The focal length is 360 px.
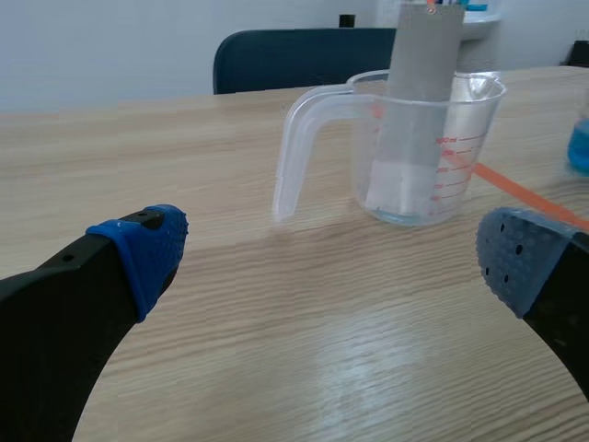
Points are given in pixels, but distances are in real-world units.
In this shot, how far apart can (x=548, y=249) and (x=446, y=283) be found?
0.126 m

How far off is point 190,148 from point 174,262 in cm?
29.0

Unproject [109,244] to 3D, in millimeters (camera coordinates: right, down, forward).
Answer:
(-43, 4, 82)

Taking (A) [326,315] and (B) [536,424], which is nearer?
(B) [536,424]

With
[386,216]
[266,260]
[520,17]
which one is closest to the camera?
[266,260]

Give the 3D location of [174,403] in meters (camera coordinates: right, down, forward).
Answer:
(-0.050, 0.071, 0.144)

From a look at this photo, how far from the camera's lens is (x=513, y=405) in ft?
0.469

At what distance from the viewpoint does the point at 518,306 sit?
9.3cm

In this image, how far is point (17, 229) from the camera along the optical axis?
24.9 centimetres

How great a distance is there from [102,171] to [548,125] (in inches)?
19.47

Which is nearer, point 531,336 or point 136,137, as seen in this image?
point 531,336

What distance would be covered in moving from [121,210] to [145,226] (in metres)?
0.202

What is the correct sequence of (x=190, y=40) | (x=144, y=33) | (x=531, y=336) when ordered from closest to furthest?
(x=531, y=336), (x=144, y=33), (x=190, y=40)

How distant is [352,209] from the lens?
26.9cm

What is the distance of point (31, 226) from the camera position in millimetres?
252

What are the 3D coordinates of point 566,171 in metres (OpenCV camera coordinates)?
(0.241, -0.050, 0.321)

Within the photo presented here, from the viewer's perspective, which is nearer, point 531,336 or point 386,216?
point 531,336

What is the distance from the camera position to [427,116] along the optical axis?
0.616 feet

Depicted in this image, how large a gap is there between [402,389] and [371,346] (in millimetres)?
23

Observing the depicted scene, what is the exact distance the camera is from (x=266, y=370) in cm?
15.7

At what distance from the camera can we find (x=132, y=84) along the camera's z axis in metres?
1.296

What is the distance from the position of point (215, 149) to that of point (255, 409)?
0.925 ft

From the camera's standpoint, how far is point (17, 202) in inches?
11.07
